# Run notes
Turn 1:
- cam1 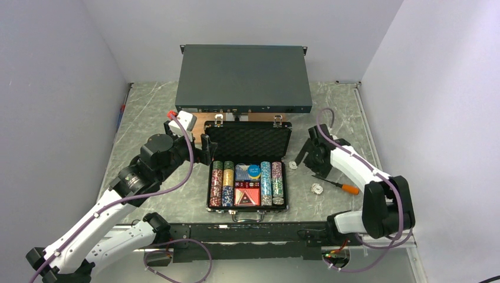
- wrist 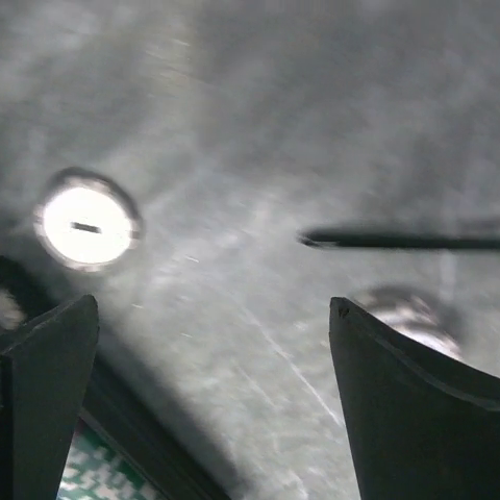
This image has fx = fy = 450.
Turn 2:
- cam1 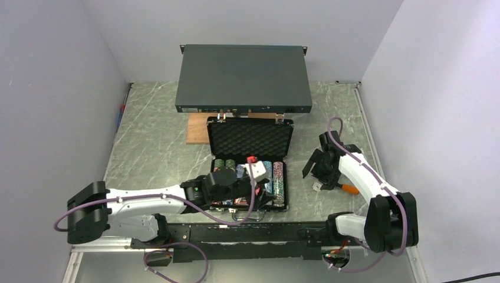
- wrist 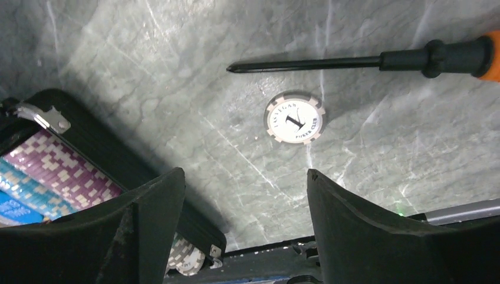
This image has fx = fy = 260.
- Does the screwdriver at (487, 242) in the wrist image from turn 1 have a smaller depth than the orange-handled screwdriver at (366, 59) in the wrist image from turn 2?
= No
